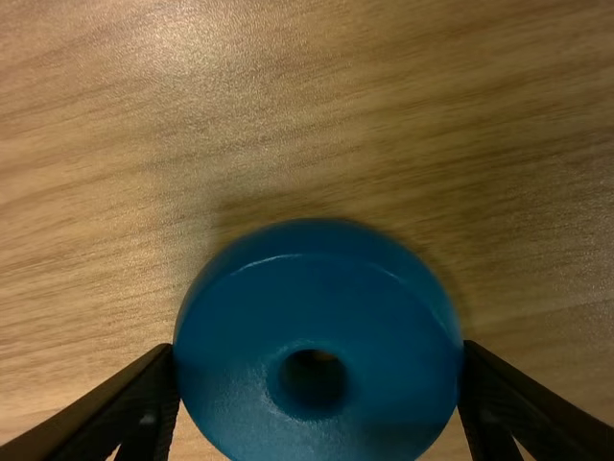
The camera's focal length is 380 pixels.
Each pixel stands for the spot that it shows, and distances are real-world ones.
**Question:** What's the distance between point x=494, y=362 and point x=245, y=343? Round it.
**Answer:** 5 cm.

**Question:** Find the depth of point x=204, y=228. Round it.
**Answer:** 9 cm.

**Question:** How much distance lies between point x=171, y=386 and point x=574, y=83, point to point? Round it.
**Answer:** 10 cm.

